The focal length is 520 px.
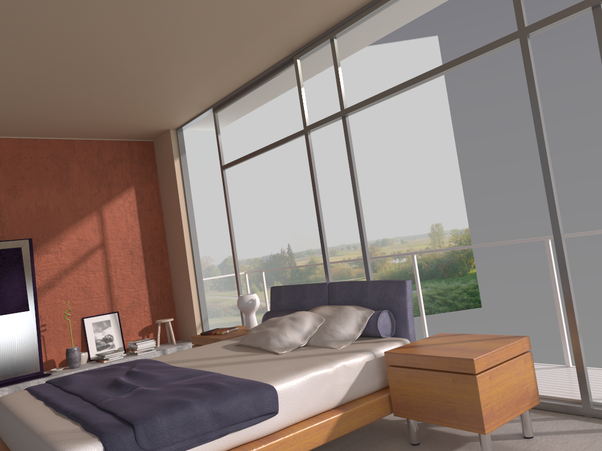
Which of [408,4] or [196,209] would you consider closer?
[408,4]

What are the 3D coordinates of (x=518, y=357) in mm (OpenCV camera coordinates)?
(1221, 740, 2922)

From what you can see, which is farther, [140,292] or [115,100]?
[140,292]

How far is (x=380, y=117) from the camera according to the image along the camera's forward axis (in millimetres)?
24091

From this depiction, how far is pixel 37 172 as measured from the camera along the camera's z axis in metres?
6.53

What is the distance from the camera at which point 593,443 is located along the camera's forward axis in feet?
9.14

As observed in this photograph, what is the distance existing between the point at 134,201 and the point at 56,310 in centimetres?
175

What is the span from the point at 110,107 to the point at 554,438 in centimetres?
526

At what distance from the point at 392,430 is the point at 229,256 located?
2091cm

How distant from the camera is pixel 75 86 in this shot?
5.10m

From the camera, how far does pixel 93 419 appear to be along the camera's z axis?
2.46 meters

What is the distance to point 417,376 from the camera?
2964 mm

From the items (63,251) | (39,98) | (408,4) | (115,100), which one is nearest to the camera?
(408,4)

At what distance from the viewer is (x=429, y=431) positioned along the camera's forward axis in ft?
10.8

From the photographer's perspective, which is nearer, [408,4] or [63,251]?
[408,4]

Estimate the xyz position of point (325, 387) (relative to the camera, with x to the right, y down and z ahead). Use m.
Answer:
(0.14, 0.92, 2.96)

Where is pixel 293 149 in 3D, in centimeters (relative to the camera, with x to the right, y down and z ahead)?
(-37, -352, 2412)

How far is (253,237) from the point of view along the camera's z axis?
24.0 meters

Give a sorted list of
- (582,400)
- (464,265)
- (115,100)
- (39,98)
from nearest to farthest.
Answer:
1. (582,400)
2. (39,98)
3. (115,100)
4. (464,265)

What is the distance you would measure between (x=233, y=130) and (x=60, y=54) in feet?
66.1

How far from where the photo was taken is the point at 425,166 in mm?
23914

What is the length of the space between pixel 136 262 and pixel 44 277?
1.16 meters

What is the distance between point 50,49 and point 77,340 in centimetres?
377
